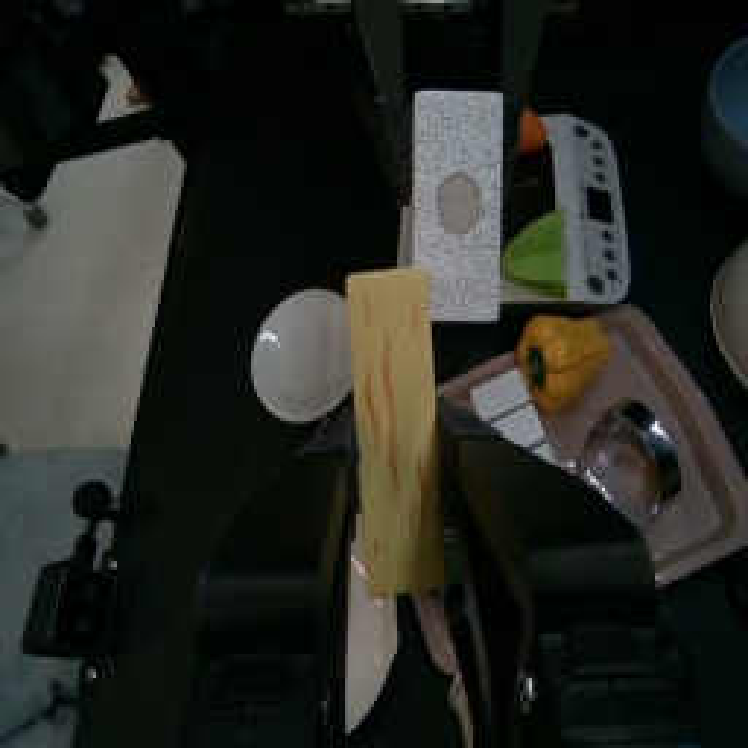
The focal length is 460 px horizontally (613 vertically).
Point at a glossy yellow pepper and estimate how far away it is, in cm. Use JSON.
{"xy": [556, 357], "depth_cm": 30.4}
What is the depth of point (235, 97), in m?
0.523
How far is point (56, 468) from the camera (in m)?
0.539
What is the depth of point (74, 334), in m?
1.243
